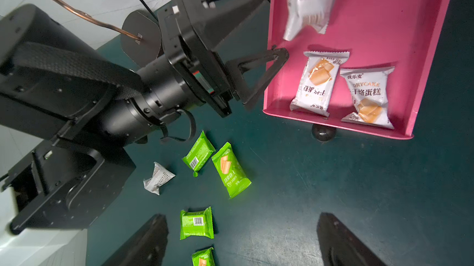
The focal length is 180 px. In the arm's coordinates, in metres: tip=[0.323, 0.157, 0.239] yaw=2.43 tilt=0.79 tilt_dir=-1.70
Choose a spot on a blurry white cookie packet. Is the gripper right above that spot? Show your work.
Blurry white cookie packet: at (305, 5)
Where the gripper would land: (309, 180)
Error right in the image: about 0.026 m (measured in the arm's xy plane; from this camera angle, the point appears left of the landing spot)
Error up in the image: about 0.185 m
Image right, in the arm's axes = (cos(yaw), sin(yaw)) = (cos(2.43), sin(2.43)) = (-0.757, 0.653)
Image up, in the arm's axes = (-sin(yaw), cos(yaw)) = (-0.653, -0.757)
Move = error right * image right + error up * image up = 0.026 * (-0.757, 0.653) + 0.185 * (-0.653, -0.757) = (-0.140, -0.123) m
Goal = tip + move = (0.323, 0.157) + (-0.140, -0.123) = (0.183, 0.034) m
Length of the move = sqrt((-0.140)^2 + (-0.123)^2) = 0.186 m
Lined up (within 0.02 m)? 0.186 >= 0.02, so no
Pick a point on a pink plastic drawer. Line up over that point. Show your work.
Pink plastic drawer: at (383, 19)
Where the gripper would land: (309, 180)
Error right in the image: about 0.100 m
Error up in the image: about 0.179 m
Image right, in the arm's axes = (cos(yaw), sin(yaw)) = (cos(2.43), sin(2.43)) = (-0.757, 0.653)
Image up, in the arm's axes = (-sin(yaw), cos(yaw)) = (-0.653, -0.757)
Move = error right * image right + error up * image up = 0.100 * (-0.757, 0.653) + 0.179 * (-0.653, -0.757) = (-0.193, -0.070) m
Goal = tip + move = (0.323, 0.157) + (-0.193, -0.070) = (0.130, 0.087) m
Length of the move = sqrt((-0.193)^2 + (-0.070)^2) = 0.205 m
Lined up before moving (within 0.02 m)? 0.205 >= 0.02, so no
